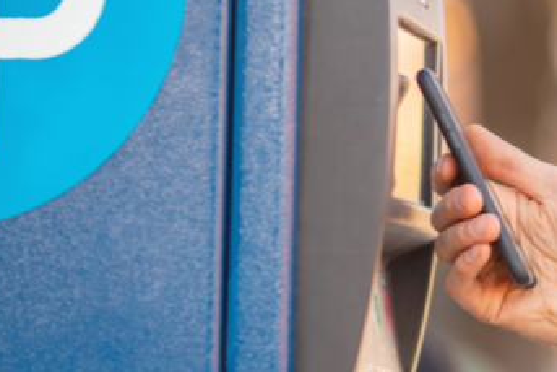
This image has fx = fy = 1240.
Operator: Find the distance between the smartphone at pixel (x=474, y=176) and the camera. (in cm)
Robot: Estimated at 77.3 centimetres.
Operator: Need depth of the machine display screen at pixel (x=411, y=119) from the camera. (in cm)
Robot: It's roughly 80.4 centimetres from the lens.
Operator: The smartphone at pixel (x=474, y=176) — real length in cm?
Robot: It measures roughly 15.0 centimetres.
